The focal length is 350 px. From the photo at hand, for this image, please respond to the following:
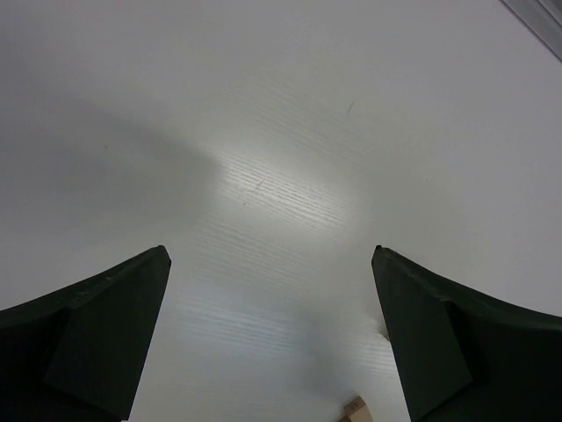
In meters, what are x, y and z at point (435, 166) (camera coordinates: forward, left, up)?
(0.371, -0.164, 0.049)

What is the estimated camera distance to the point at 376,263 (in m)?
0.144

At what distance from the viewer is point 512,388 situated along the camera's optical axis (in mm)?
61

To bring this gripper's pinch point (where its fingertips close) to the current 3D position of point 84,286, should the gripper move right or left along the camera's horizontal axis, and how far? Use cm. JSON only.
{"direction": "left", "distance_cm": 5.1}

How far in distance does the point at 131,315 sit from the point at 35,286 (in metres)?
0.202

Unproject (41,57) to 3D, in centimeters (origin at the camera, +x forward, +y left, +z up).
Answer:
(23.0, 16.4, 10.4)

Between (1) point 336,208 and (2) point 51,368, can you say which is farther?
(1) point 336,208

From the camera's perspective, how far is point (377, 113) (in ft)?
1.086

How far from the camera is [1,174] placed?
23.6 centimetres

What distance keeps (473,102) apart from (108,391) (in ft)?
1.348

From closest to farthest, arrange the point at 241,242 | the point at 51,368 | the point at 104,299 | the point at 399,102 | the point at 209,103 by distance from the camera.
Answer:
1. the point at 51,368
2. the point at 104,299
3. the point at 209,103
4. the point at 241,242
5. the point at 399,102

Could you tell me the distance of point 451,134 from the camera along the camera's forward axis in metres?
0.369

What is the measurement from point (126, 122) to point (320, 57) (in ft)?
0.558

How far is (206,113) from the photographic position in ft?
0.906

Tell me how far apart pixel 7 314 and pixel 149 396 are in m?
0.280

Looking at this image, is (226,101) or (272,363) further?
(272,363)

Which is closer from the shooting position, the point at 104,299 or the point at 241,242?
the point at 104,299

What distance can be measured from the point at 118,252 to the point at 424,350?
249 millimetres

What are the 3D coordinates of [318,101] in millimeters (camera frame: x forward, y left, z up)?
(307, -30, 98)

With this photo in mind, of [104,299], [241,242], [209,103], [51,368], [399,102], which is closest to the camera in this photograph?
[51,368]

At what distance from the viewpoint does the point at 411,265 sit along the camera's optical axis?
114mm

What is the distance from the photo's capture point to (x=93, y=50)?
24.0 cm

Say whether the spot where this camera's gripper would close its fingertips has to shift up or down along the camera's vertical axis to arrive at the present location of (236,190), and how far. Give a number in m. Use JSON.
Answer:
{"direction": "up", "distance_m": 0.037}

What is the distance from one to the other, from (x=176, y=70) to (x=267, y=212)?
138 millimetres

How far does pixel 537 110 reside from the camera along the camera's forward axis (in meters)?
0.408

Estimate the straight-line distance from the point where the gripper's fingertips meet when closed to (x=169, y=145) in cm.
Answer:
16.4

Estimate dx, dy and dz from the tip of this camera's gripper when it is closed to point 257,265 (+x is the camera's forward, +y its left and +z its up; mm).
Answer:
(172, 18, -31)
